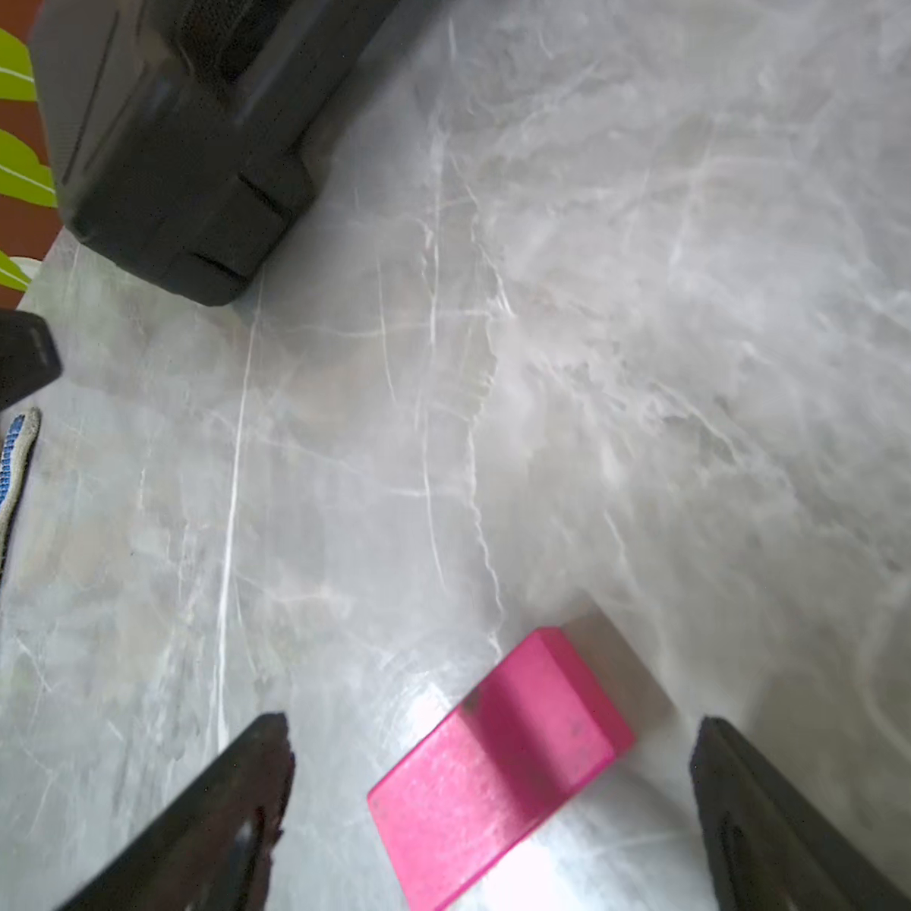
Compute the displacement from the fingertips to the magenta block located at (501, 778) in the end-effector frame. Answer in a sentence. -> I'd say 2 mm to the right, 21 mm down and 8 mm forward.
